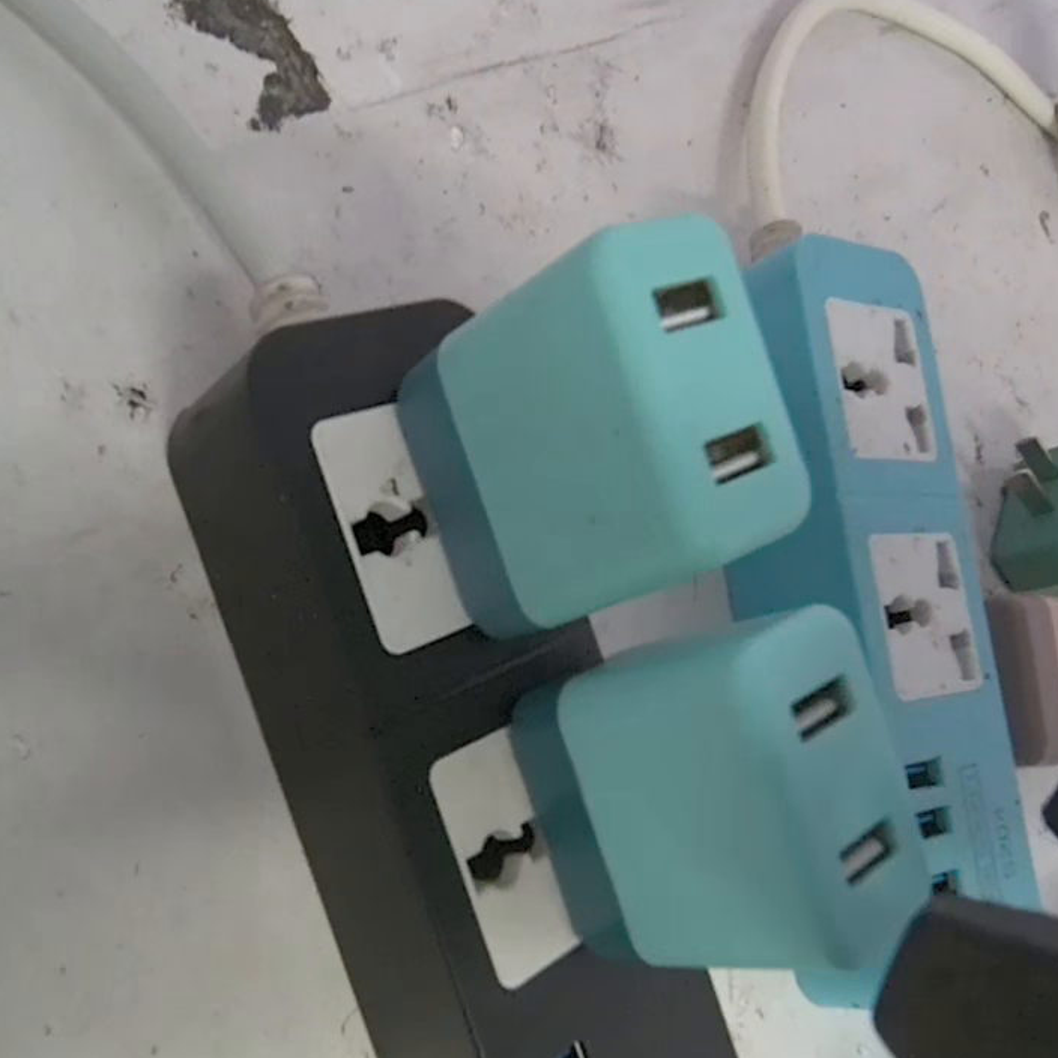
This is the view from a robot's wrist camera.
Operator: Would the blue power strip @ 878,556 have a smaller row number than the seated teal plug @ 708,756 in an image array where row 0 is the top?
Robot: Yes.
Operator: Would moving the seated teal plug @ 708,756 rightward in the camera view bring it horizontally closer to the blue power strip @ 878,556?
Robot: Yes.
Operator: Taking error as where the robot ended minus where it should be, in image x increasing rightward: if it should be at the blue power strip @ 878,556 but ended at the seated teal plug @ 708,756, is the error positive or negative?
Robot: Negative.
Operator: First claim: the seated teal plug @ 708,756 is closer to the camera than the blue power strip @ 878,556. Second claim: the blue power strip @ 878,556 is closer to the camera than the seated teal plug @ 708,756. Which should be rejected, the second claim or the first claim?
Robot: The second claim.
